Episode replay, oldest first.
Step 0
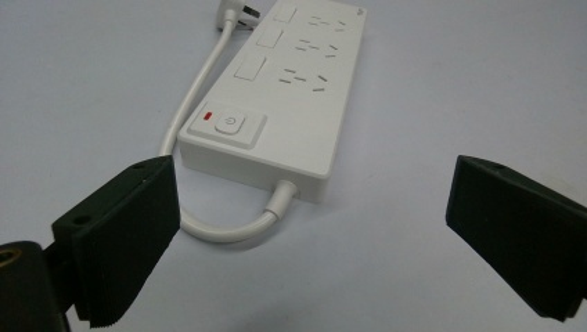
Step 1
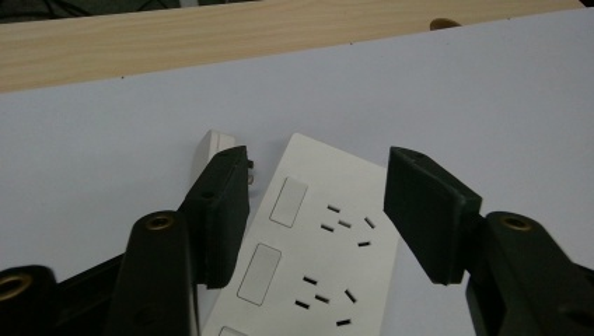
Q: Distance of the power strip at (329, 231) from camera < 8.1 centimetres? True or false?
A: False.
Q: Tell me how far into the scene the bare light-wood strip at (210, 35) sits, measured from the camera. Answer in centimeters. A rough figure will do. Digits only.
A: 29
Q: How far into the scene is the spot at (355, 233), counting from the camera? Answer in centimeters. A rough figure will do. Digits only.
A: 18
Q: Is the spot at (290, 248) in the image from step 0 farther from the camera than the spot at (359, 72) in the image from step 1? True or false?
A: False.
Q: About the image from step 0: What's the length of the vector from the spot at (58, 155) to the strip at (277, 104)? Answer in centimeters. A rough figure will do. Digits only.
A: 13
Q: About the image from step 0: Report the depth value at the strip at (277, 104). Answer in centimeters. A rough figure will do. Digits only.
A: 19
